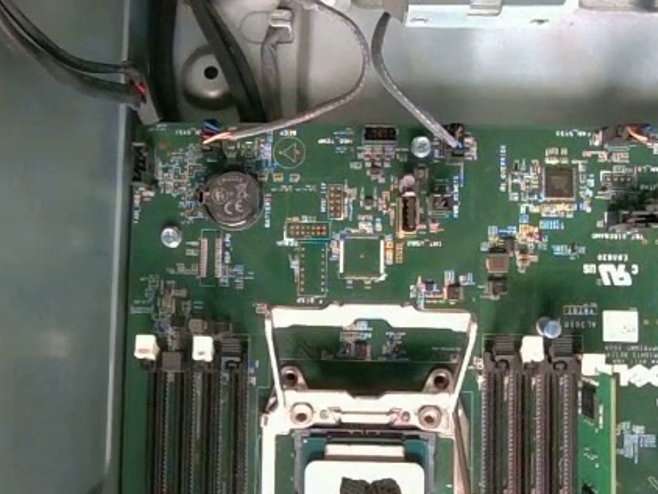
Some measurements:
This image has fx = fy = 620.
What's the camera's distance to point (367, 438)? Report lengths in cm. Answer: Approx. 22 centimeters
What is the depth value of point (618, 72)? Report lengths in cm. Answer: Approx. 25 centimeters
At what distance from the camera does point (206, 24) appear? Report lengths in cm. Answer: Approx. 25 centimeters
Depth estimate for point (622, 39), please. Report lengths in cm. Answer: Approx. 25 centimeters
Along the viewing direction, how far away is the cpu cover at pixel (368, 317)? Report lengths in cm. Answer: Approx. 23 centimeters
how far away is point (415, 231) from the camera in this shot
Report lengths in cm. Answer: Approx. 22 centimeters
